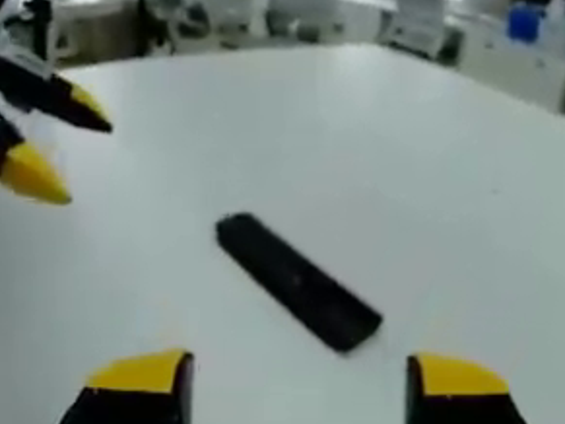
Question: What's the distance from my viewpoint to pixel [150, 170]?
Answer: 40.9 centimeters.

Question: What's the distance from my viewpoint to pixel [519, 102]?
Answer: 84.2 centimeters.

Question: What's the distance from my viewpoint to pixel [509, 69]?
Answer: 225.7 centimeters.

Question: What's the distance from my viewpoint to pixel [187, 69]?
Answer: 73.7 centimeters.

Question: What's the distance from my viewpoint to pixel [482, 179]?
Answer: 46.9 centimeters.

Question: What's the distance from my viewpoint to pixel [171, 191]?
Answer: 38.2 centimeters.

Question: Straight-line distance, pixel [187, 69] to pixel [150, 170]?
Answer: 40.3 centimeters.

Question: If I drew a straight line from pixel [82, 251] to pixel [171, 191], how long would it be?
Answer: 11.4 centimeters.

